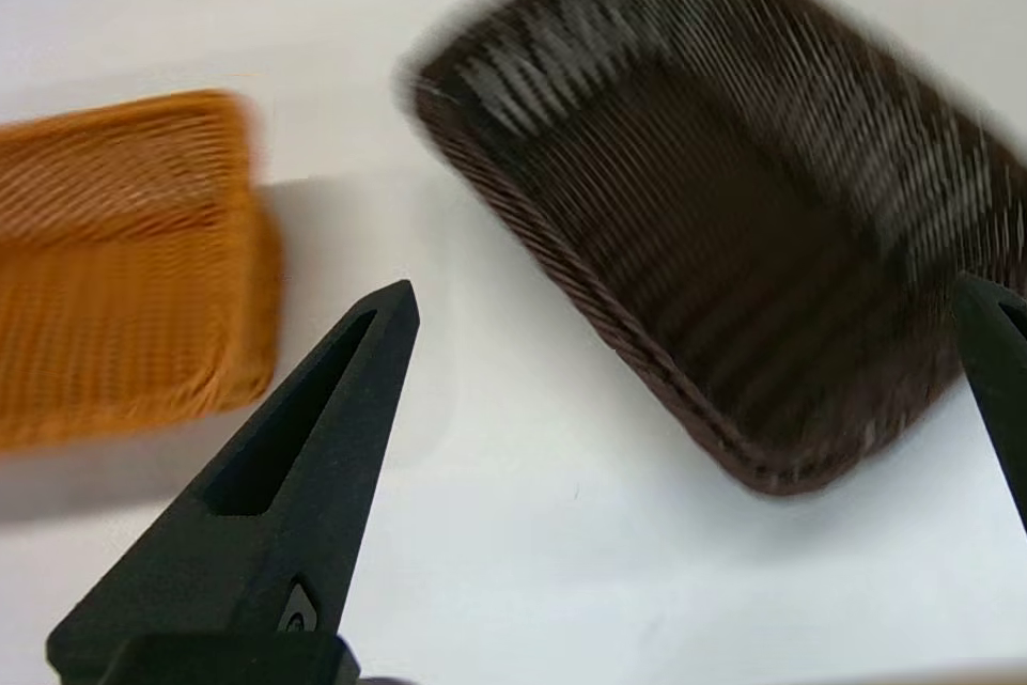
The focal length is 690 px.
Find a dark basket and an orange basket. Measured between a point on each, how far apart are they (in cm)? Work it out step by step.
Dark basket: pixel (743, 216), depth ≈ 40.6 cm
Orange basket: pixel (91, 261), depth ≈ 45.5 cm
Offset across the image ≈ 42.4 cm
Depth offset = 45.5 - 40.6 = 4.9 cm
Straight-line distance = sqrt(offset across the image^2 + depth offset^2) = sqrt(42.4^2 + 4.9^2) = 42.7 cm
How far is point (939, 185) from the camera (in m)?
0.343
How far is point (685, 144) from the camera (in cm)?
42.5
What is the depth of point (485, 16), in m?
0.372
